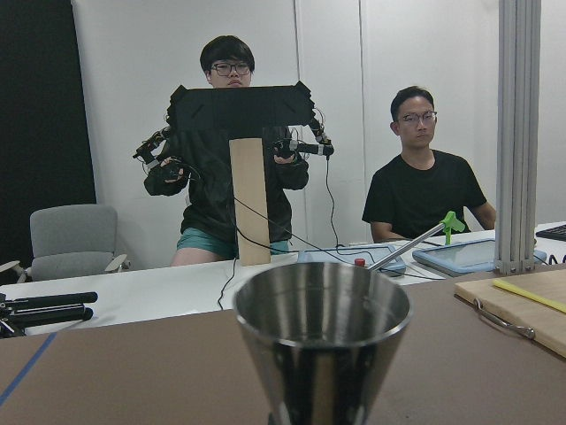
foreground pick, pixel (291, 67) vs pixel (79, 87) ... pixel (79, 87)
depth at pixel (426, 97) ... 5.8 feet
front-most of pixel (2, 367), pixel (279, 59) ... pixel (2, 367)
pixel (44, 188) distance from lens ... 7.2 feet
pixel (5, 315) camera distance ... 2.6 feet
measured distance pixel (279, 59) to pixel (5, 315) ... 7.0 feet
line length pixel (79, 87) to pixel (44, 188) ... 1.9 feet
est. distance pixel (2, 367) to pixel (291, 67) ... 7.6 feet
